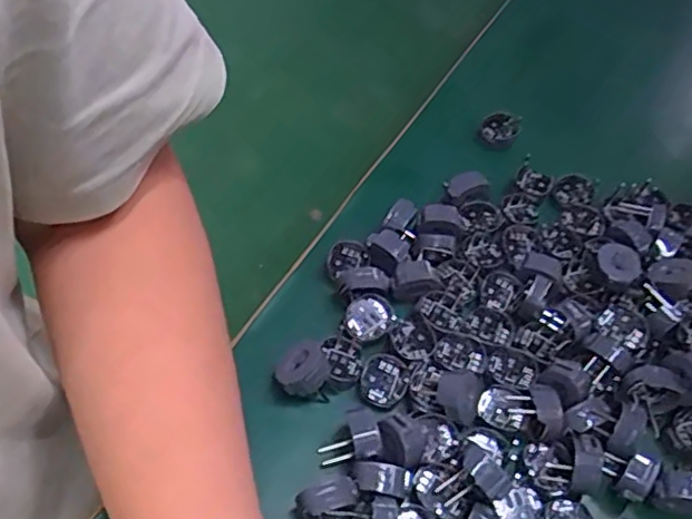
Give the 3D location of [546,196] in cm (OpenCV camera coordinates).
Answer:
(13.4, -4.2, 46.3)

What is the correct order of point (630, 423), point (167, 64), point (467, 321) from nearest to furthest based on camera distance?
point (167, 64) → point (630, 423) → point (467, 321)

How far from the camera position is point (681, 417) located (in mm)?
375

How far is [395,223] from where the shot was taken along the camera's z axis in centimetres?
42.6

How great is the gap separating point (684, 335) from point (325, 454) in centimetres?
21.8

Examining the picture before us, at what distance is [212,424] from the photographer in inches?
11.97

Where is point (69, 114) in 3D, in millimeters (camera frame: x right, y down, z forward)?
(-109, -57, 269)

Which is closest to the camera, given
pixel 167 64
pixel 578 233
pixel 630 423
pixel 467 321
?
pixel 167 64

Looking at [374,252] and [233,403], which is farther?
[374,252]

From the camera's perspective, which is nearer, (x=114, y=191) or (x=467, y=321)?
(x=114, y=191)

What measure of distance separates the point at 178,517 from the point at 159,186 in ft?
0.56

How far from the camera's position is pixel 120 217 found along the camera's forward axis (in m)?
0.34

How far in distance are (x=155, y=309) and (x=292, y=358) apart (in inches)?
3.14

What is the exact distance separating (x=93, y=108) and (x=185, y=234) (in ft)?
0.32

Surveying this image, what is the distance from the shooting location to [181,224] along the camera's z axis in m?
0.36

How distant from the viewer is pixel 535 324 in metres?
0.40

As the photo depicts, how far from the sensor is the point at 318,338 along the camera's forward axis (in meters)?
0.38

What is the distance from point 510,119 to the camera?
49.4 cm

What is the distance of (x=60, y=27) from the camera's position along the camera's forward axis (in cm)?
24.3

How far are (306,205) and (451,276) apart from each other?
999mm

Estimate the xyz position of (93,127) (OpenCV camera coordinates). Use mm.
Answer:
(-103, -54, 278)
